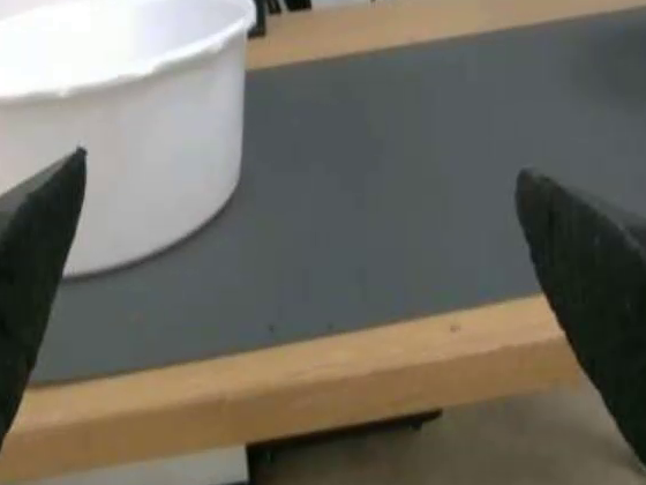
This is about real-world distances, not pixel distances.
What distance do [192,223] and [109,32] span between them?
0.633 feet

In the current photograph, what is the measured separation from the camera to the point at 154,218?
31.1 centimetres

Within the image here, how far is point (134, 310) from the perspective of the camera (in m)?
0.290

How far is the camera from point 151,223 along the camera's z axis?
1.022ft

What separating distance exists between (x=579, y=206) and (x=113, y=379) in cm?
21.3

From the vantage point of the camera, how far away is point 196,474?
1.153 metres

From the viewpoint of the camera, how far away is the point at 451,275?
30.2 cm

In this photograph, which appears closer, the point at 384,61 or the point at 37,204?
the point at 37,204

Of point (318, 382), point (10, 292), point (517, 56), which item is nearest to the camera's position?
point (10, 292)

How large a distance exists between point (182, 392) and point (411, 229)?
153mm

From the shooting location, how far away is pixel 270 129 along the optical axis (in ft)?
1.518

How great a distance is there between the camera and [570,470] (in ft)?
4.104

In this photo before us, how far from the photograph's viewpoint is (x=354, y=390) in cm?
26.0

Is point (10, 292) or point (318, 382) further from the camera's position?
point (318, 382)

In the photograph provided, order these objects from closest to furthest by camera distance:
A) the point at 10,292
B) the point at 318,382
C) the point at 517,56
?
the point at 10,292
the point at 318,382
the point at 517,56

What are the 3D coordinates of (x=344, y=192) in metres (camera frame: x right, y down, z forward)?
(0.013, -0.026, 0.374)

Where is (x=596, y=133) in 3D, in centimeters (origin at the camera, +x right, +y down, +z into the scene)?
(19.2, -5.9, 41.7)

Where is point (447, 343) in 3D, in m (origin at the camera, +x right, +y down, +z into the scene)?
(0.055, 0.034, 0.266)

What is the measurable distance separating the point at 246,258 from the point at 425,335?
107 mm

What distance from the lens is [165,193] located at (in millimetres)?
309

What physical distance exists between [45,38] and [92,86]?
21.8 cm

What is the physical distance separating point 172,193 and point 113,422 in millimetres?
105

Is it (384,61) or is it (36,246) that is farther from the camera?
(384,61)
